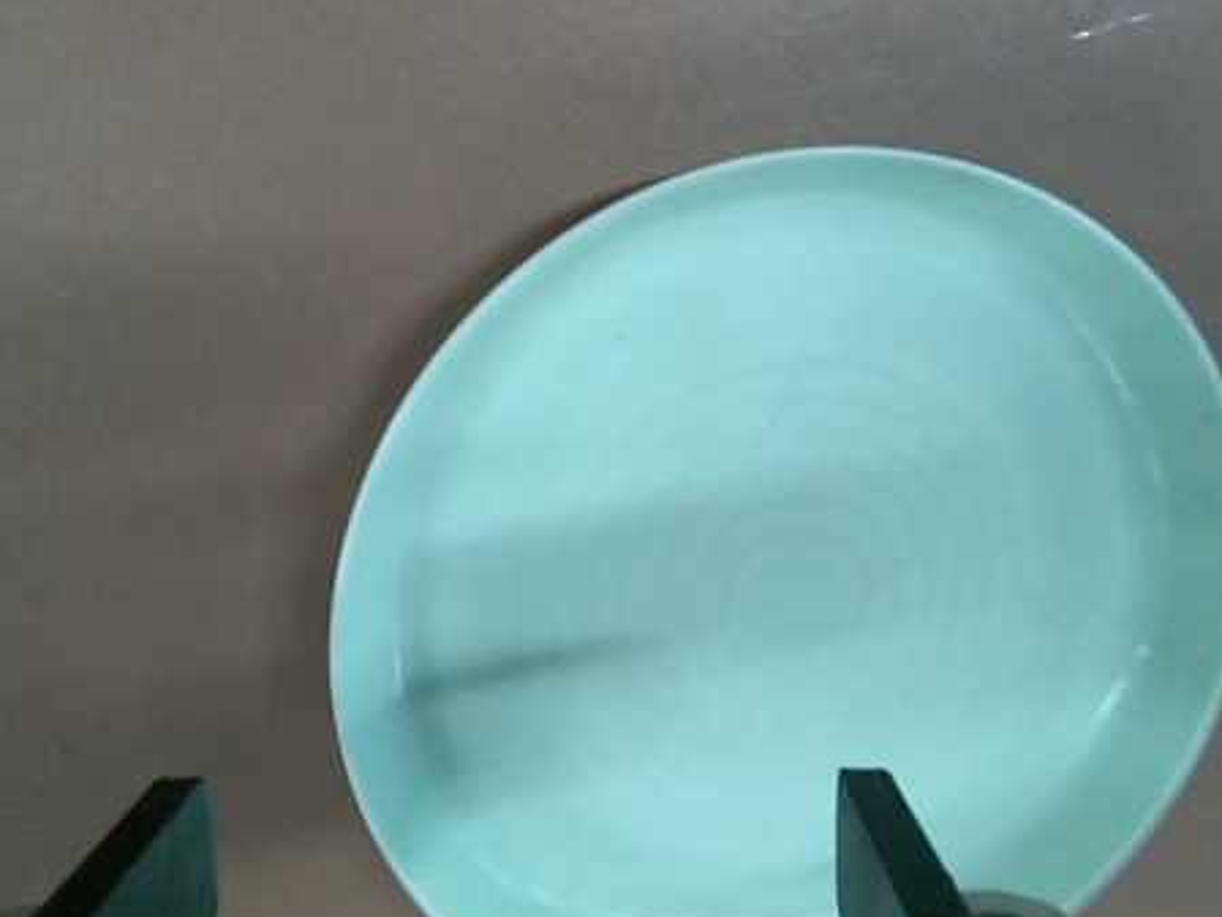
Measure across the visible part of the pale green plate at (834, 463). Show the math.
True size ≈ 18.4 cm
Opposite edges: (358, 795), (1217, 371)
Apparent size = √((1217 − 358)² + (795 − 371)²) = 958 px
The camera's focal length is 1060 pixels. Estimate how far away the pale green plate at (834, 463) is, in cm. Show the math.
Depth = focal length × true size / apparent size = 1060 × 18.4 / 958 = 20.4 cm
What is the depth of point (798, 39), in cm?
19.2
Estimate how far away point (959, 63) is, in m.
0.20
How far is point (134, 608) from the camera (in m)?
0.20
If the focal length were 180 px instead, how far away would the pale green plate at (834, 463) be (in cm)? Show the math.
Depth = focal length × true size / apparent size = 180 × 18.4 / 958 = 3.5 cm
